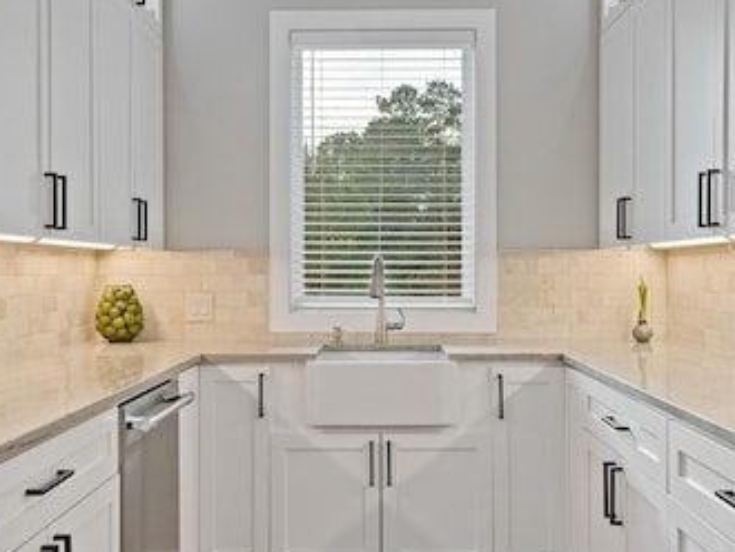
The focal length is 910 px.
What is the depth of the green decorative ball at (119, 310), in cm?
377.3
